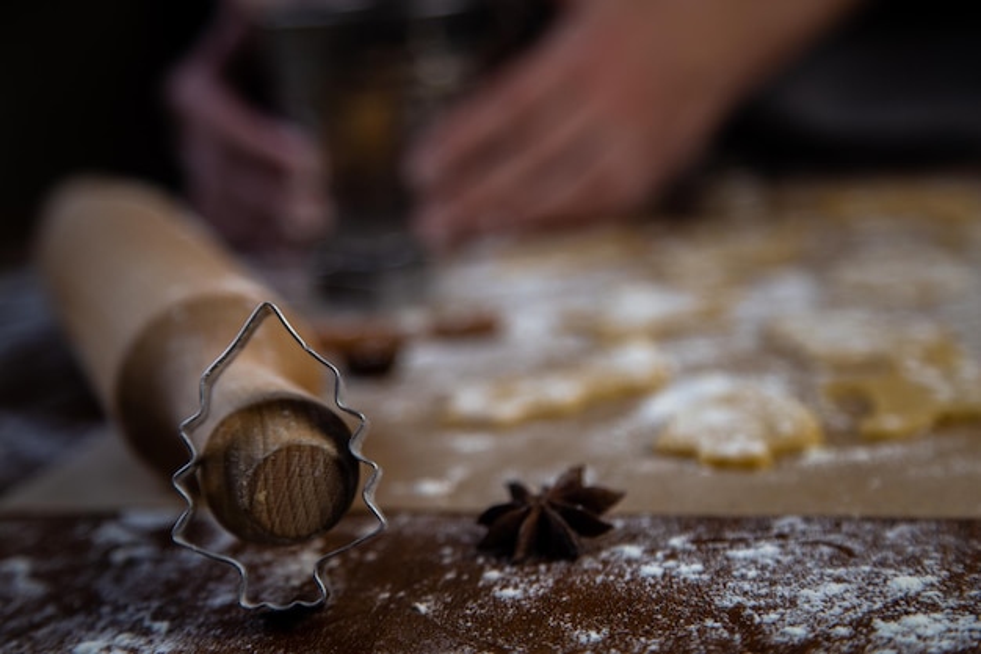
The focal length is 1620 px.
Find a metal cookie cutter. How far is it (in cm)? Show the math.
Position in the image: (190, 471)
Endpoints: (259, 305), (271, 609)
Apparent size = √((271 - 259)² + (609 - 305)²) = 304 px
True size ≈ 6.4 cm
Distance = focal length · true size / apparent size = 1620 · 6.4 / 304 = 34.1 cm
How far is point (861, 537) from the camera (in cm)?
36.8
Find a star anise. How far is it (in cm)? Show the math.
Position in the image: (547, 518)
Endpoints: (480, 541), (622, 496)
Apparent size = √((622 - 480)² + (541 - 496)²) = 149 px
True size ≈ 3.5 cm
Distance = focal length · true size / apparent size = 1620 · 3.5 / 149 = 38.1 cm
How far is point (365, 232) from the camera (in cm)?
61.9
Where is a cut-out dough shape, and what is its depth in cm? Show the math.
Position in the image: (560, 388)
Endpoints: (445, 414), (668, 363)
Apparent size = √((668 - 445)² + (414 - 363)²) = 229 px
True size ≈ 6.7 cm
Distance = focal length · true size / apparent size = 1620 · 6.7 / 229 = 47.4 cm
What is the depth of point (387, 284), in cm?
61.7
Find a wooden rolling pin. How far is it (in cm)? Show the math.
Position in the image: (166, 345)
Endpoints: (63, 188), (329, 527)
Apparent size = √((329 - 63)² + (527 - 188)²) = 431 px
True size ≈ 10.7 cm
Distance = focal length · true size / apparent size = 1620 · 10.7 / 431 = 40.2 cm
